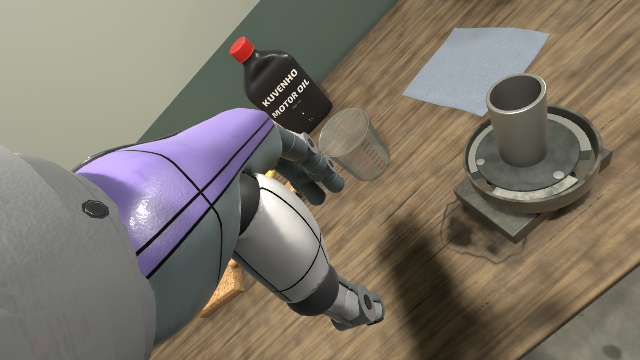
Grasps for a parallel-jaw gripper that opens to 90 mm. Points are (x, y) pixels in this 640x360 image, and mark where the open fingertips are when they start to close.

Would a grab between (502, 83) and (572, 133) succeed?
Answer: Yes

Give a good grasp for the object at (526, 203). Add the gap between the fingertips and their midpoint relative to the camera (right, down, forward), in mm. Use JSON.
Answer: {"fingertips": [[468, 118], [568, 88]], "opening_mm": 76, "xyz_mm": [174, -67, 261]}

